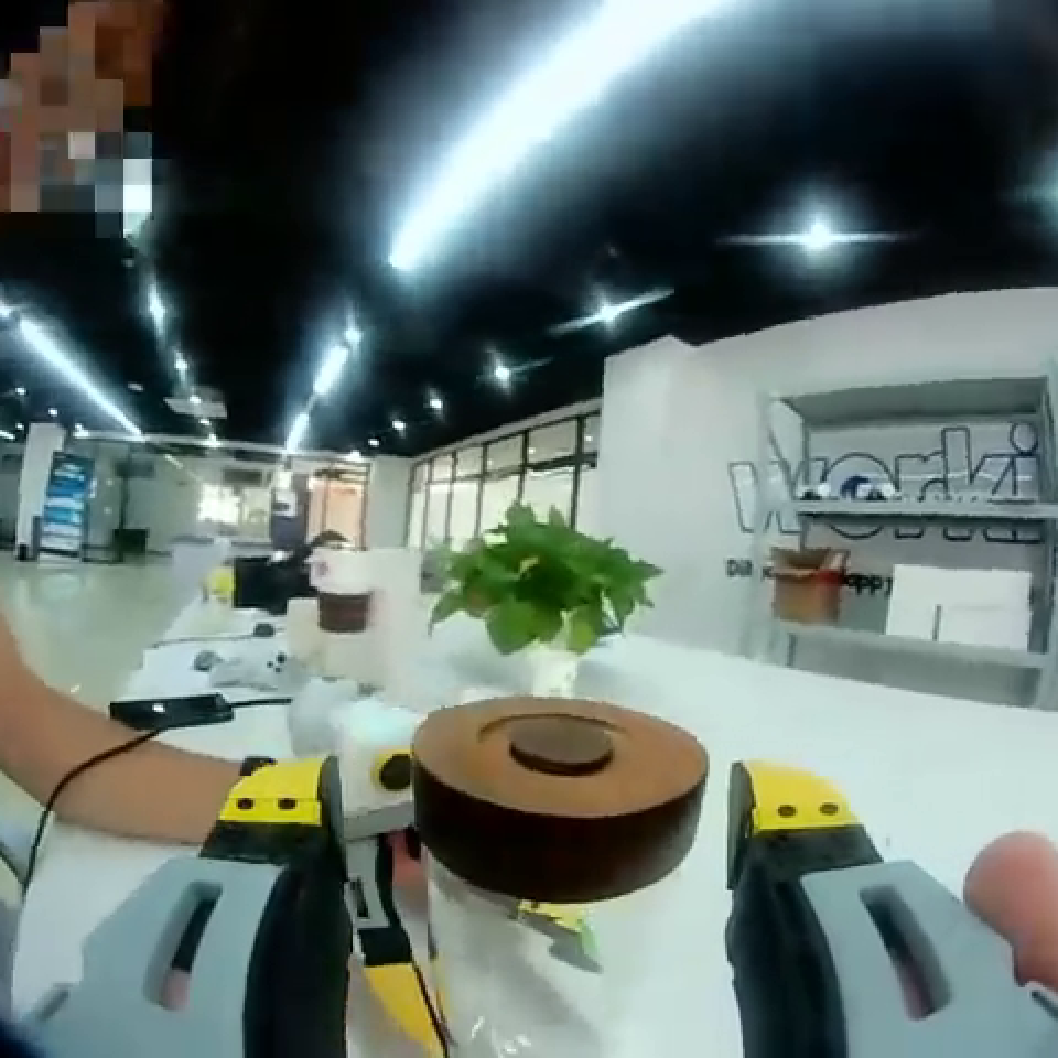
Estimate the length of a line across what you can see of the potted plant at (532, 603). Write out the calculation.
Real size ≈ 21.9 cm
Opposite edges: (500, 651), (580, 532)
Apparent size = sqrt((580 - 500)^2 + (651 - 532)^2) = 143 px
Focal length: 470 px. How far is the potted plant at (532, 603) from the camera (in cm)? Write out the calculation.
Distance from the camera = focal length * real size / apparent size = 470 * 21.9 / 143 = 72.0 cm
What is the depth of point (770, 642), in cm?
229.5
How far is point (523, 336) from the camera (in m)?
3.637
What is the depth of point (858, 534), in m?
2.119
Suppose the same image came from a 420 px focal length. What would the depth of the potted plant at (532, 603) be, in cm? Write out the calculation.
Distance from the camera = focal length * real size / apparent size = 420 * 21.9 / 143 = 64.3 cm
